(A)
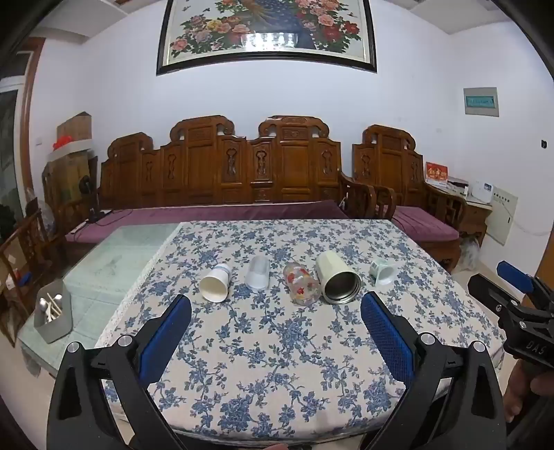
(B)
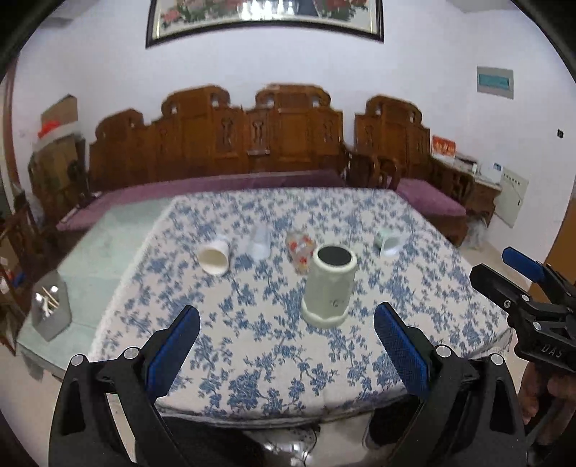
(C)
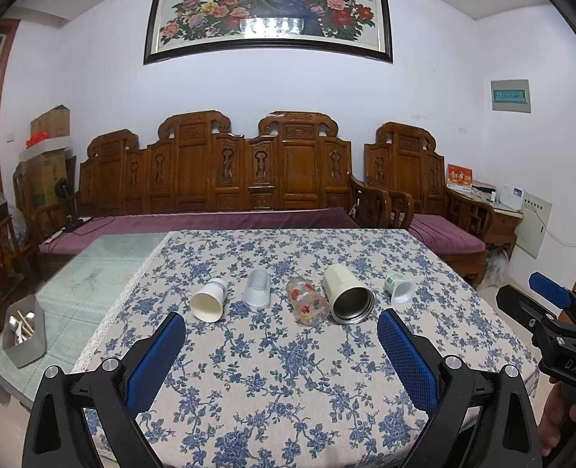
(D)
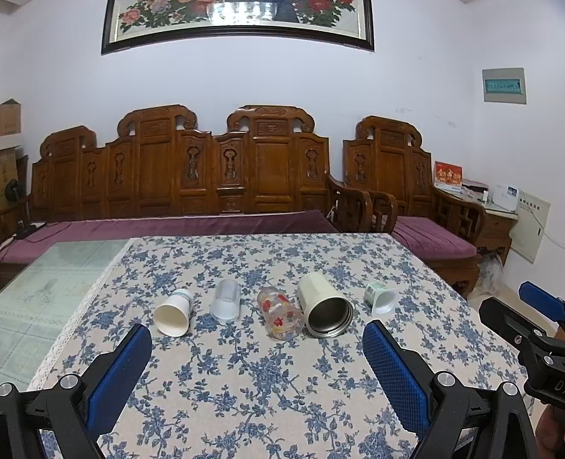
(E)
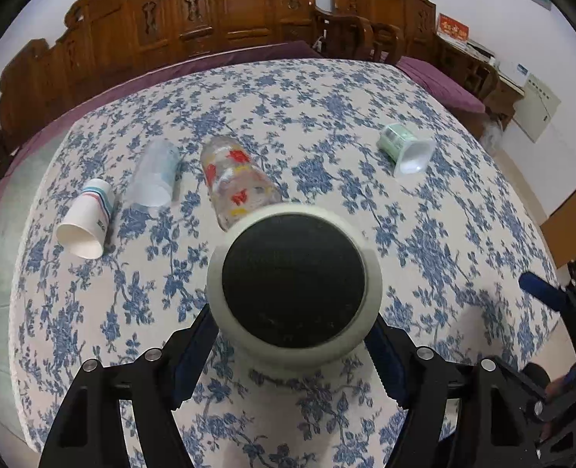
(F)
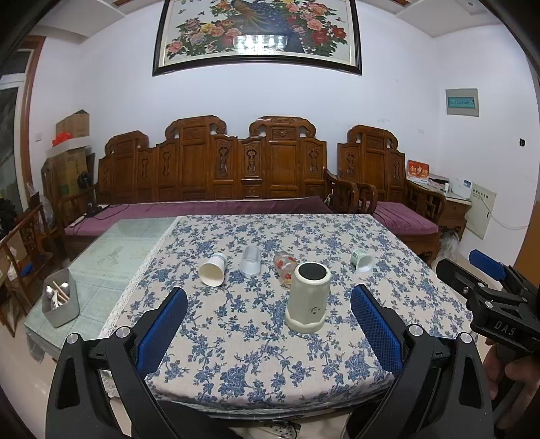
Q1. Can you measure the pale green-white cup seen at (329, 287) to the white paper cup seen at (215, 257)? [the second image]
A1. roughly 266 millimetres

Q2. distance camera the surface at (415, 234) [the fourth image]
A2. Its depth is about 1292 millimetres.

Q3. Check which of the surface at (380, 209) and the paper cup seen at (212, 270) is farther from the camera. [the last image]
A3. Looks like the surface at (380, 209).

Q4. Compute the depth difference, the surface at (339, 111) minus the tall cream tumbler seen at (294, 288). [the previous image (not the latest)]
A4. Around 297 millimetres, I think.

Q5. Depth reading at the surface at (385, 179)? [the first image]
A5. Depth: 1529 millimetres.

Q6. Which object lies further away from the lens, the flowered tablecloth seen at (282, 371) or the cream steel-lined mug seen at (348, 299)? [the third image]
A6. Farther: the cream steel-lined mug

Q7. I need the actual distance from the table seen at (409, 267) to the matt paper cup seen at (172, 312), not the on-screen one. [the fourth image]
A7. ~681 millimetres

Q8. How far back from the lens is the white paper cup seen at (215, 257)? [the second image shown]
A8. Looks like 466 millimetres.

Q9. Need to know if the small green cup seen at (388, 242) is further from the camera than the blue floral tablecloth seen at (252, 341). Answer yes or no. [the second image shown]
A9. yes

